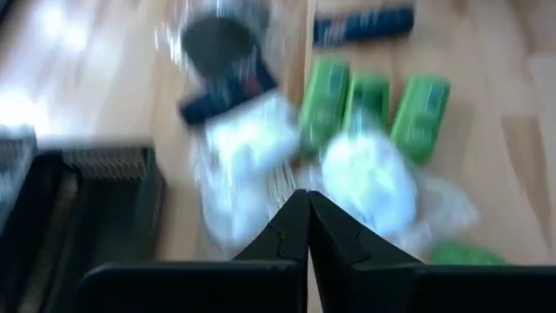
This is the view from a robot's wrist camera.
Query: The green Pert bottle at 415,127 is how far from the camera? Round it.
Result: The camera is 24 centimetres from the green Pert bottle at 415,127.
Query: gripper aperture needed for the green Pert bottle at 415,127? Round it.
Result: About 4 centimetres, judging by the image.
